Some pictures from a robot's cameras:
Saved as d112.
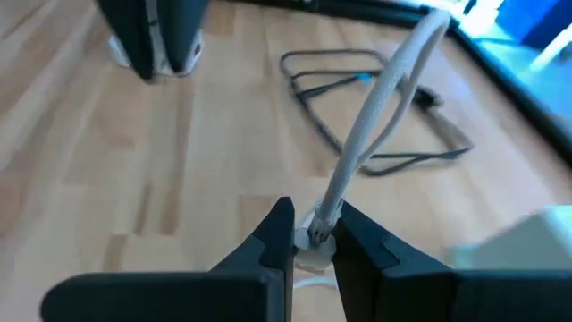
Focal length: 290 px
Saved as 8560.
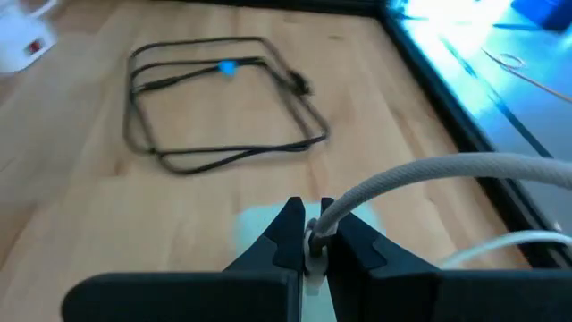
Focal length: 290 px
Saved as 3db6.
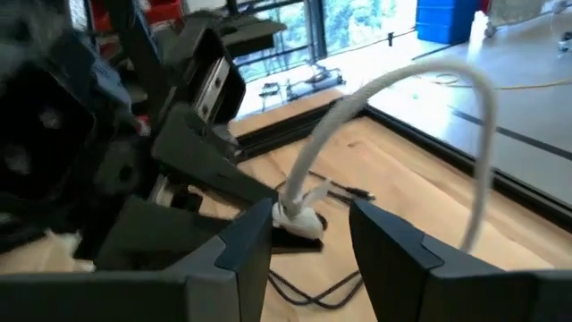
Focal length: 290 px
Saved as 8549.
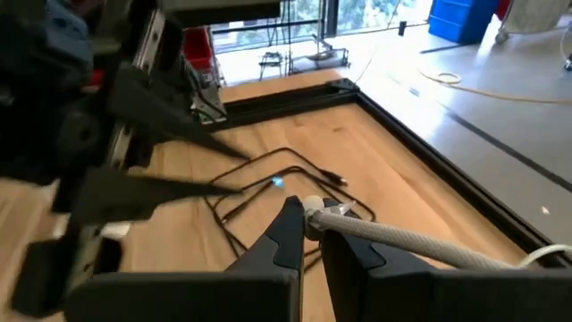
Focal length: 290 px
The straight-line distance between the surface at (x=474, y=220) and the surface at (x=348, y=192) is 6.6 inches.
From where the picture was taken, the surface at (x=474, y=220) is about 14.9 inches away.
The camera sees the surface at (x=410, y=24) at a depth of 145.8 inches.
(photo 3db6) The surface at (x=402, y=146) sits 20.4 inches from the camera.
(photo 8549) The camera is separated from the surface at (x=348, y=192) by 16.8 inches.
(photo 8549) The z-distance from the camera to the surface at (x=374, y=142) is 20.5 inches.
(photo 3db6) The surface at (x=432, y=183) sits 16.9 inches from the camera.
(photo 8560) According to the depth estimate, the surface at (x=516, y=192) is 9.8 inches from the camera.
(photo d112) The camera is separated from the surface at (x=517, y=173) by 12.9 inches.
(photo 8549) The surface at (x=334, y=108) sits 24.4 inches from the camera.
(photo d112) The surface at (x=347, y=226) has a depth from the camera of 3.1 inches.
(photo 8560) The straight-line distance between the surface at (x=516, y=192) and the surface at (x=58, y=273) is 13.9 inches.
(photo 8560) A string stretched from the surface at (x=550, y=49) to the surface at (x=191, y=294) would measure 146.0 inches.
